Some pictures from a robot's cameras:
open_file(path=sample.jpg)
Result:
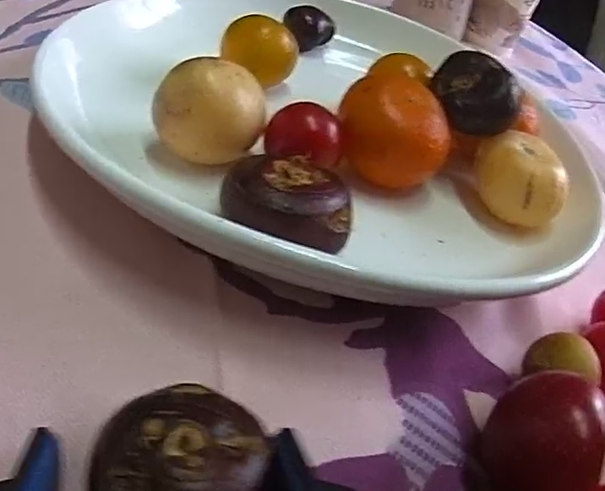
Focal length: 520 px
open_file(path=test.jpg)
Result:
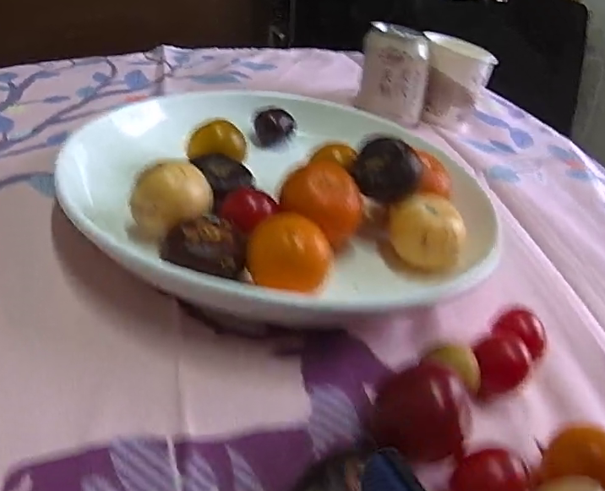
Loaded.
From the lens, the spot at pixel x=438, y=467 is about 18.2 centimetres away.
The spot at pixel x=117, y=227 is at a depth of 25.9 centimetres.
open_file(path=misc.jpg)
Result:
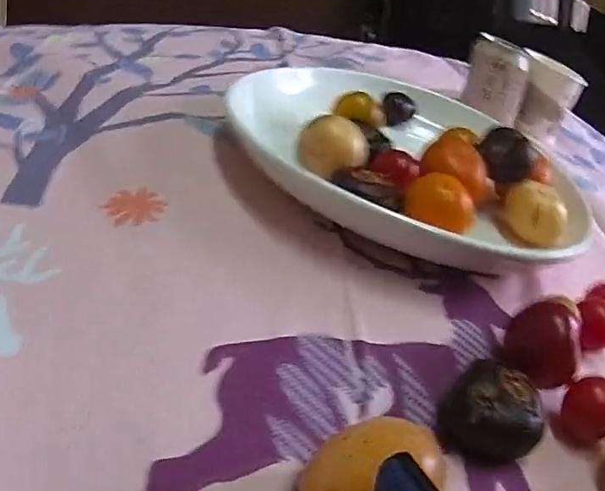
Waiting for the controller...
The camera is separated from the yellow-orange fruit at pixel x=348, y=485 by 12.8 centimetres.
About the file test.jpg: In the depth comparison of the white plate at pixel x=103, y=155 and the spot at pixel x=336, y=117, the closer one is the white plate at pixel x=103, y=155.
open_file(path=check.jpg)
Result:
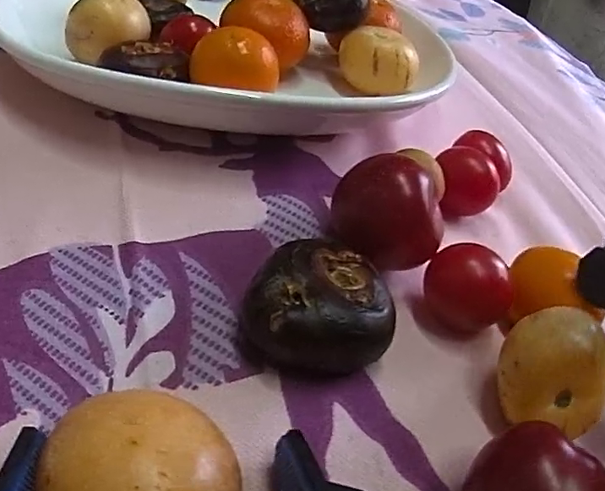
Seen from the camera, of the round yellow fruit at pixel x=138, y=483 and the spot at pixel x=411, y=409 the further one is the spot at pixel x=411, y=409.
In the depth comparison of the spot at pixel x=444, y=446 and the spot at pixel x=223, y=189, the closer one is the spot at pixel x=444, y=446.
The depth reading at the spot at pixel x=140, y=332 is 14.1 centimetres.
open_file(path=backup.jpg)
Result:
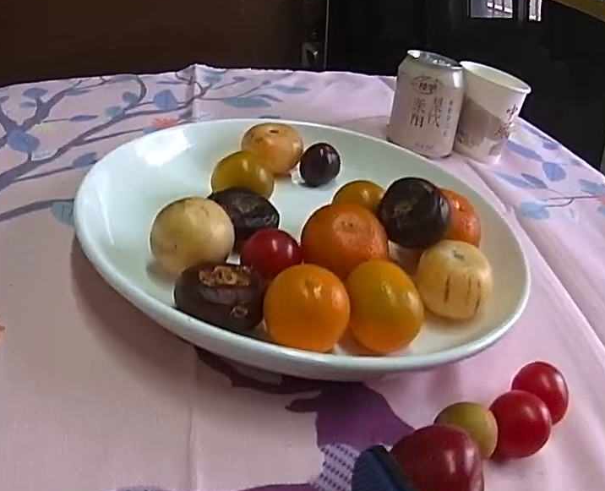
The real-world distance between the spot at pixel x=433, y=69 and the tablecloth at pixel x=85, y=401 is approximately 39.4 centimetres.
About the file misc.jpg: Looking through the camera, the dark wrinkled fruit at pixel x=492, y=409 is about 17.5 centimetres away.
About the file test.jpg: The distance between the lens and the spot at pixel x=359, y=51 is 118.2 centimetres.
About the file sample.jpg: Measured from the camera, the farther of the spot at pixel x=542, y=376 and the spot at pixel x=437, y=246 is the spot at pixel x=437, y=246.
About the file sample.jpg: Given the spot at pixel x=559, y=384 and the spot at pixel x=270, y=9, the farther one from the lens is the spot at pixel x=270, y=9.
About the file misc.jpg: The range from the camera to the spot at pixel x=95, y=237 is 23.3 centimetres.
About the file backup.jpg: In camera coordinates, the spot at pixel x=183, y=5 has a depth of 105.0 centimetres.
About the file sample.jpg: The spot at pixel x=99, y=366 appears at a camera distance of 12.9 centimetres.
